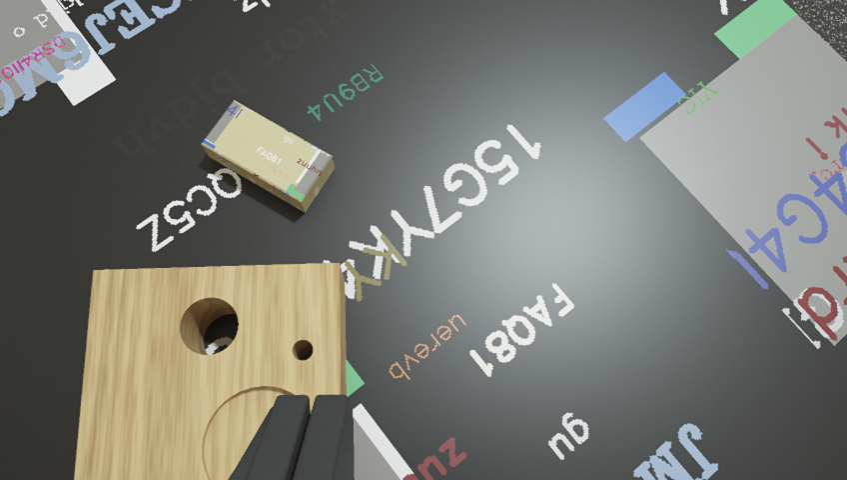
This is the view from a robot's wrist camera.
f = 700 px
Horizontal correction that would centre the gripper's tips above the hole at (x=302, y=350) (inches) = 1.4 in
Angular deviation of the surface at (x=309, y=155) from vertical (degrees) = 90 degrees
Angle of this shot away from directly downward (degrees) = 16 degrees
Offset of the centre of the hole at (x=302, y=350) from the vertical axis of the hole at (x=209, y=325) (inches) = 1.5 in
